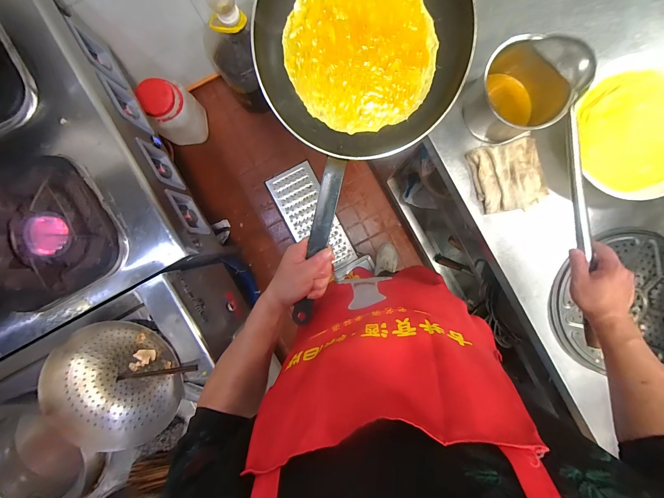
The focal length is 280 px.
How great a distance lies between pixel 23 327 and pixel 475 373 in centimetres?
97.1

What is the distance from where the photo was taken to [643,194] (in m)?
0.633

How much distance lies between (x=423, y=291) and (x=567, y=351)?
51.4cm

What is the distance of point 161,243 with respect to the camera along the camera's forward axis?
67.8 centimetres

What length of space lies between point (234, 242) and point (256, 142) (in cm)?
52.2

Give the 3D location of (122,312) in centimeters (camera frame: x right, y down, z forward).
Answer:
(-51.6, 15.8, 70.0)

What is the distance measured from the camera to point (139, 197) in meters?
0.669

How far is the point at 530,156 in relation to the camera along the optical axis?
0.646 meters

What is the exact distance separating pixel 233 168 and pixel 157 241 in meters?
0.867

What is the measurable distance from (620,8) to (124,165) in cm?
122.7

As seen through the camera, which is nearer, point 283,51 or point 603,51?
point 283,51

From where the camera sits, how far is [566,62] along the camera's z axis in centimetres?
43.0

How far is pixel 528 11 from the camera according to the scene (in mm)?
674

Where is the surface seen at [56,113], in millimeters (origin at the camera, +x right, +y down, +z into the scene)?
(-653, -322, 672)

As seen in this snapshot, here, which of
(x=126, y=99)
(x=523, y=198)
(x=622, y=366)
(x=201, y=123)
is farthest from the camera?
(x=201, y=123)

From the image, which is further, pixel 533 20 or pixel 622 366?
pixel 533 20

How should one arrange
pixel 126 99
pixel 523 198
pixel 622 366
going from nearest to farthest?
pixel 622 366 → pixel 523 198 → pixel 126 99

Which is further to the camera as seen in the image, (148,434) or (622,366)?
(148,434)

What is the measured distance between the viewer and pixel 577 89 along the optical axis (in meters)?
0.434

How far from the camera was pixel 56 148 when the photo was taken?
66.5 centimetres

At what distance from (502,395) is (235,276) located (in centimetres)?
119.5

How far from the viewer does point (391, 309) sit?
1.290ft

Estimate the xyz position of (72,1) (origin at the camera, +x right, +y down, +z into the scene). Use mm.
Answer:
(-800, -765, 877)
